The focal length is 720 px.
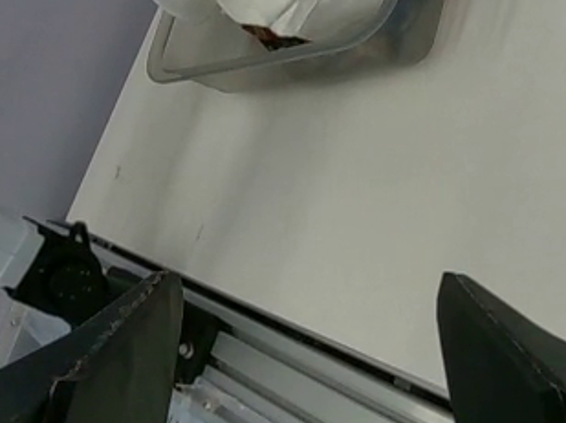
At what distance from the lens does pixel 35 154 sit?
0.904 m

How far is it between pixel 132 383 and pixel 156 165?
2.284ft

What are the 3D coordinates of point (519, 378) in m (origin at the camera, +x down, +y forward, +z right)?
(0.021, 0.088, 0.029)

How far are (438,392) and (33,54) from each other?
25.91 inches

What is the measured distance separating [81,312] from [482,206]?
33.9 centimetres

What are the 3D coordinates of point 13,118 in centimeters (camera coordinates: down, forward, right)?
(-11.4, 87.7, -32.5)

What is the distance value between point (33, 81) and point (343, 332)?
1.837 ft

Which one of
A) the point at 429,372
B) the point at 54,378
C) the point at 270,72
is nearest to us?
the point at 54,378

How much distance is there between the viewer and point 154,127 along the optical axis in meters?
0.824

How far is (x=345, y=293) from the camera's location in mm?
533

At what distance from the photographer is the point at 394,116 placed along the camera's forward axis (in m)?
0.559

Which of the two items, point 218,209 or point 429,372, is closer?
point 429,372

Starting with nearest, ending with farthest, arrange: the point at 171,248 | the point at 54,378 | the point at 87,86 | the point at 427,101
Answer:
the point at 54,378 < the point at 427,101 < the point at 171,248 < the point at 87,86

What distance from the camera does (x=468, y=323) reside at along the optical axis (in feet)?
0.382

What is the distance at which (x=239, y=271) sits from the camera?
0.630 metres

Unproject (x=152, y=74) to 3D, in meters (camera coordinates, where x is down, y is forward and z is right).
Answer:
(-0.131, 0.683, -0.123)

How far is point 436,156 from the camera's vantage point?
516 mm

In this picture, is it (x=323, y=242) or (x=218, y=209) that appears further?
(x=218, y=209)

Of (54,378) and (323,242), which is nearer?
(54,378)

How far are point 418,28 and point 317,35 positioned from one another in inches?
3.23

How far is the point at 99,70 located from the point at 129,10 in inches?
3.54

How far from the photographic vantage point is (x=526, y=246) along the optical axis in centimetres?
44.1

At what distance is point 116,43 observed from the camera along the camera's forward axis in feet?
3.091
